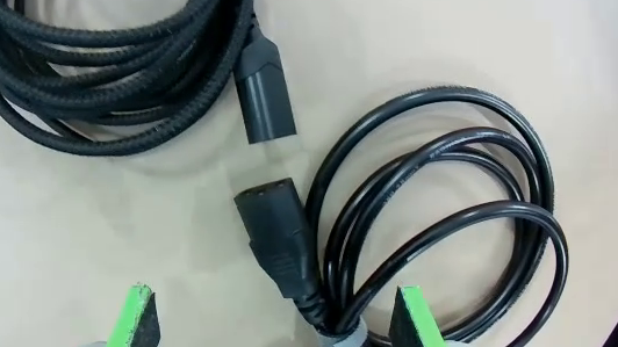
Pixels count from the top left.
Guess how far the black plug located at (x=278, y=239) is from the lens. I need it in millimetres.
154 mm.
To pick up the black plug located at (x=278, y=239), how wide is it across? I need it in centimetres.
2.3 cm.
